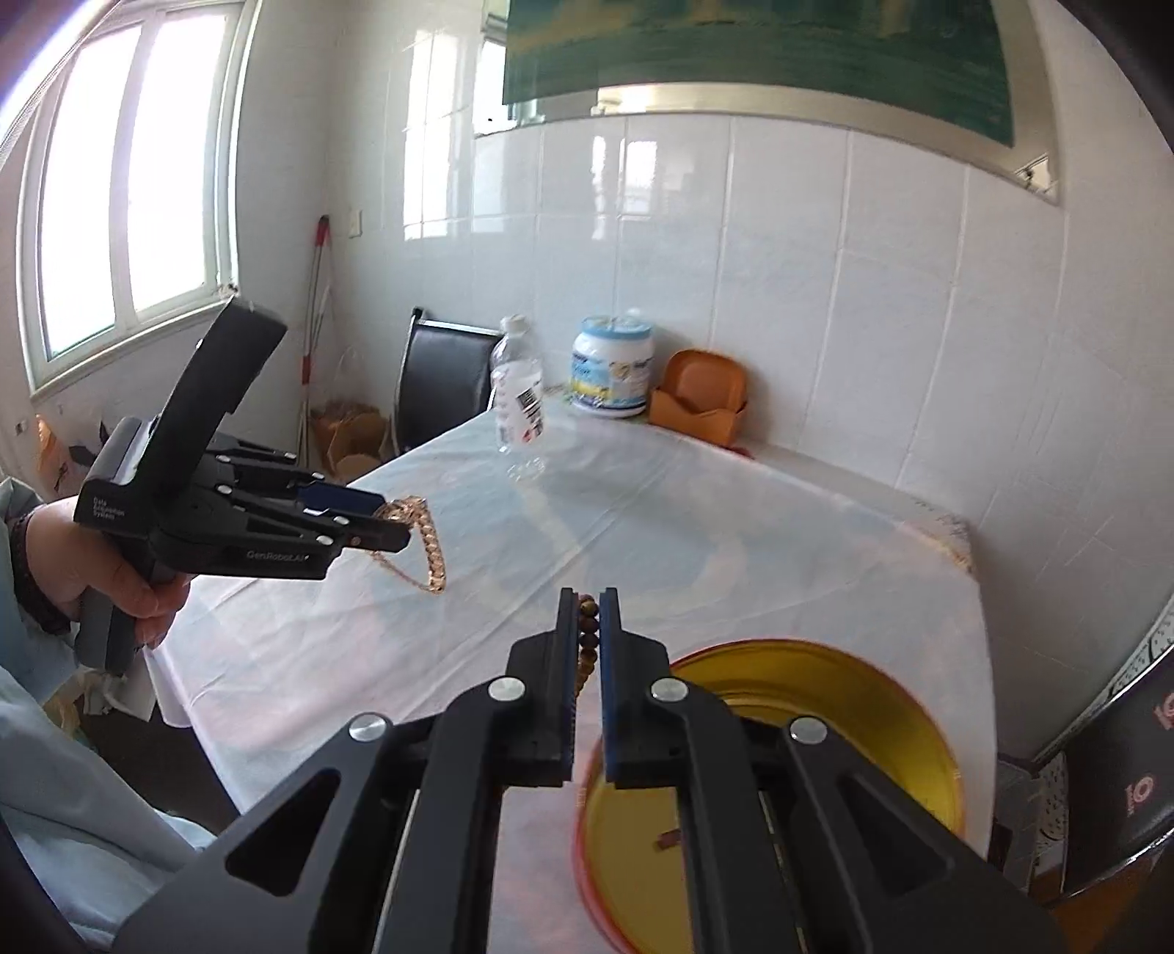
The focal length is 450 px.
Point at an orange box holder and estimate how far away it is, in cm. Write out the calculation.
Position in the image: (698, 398)
Edges: (662, 381), (745, 409)
Apparent span = √((745 − 662)² + (409 − 381)²) = 88 px
True span ≈ 15.3 cm
Distance = focal length × true span ÷ apparent span = 450 × 15.3 ÷ 88 = 78.2 cm
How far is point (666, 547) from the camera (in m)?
0.518
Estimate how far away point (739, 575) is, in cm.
48.0
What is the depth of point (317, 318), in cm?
131.2
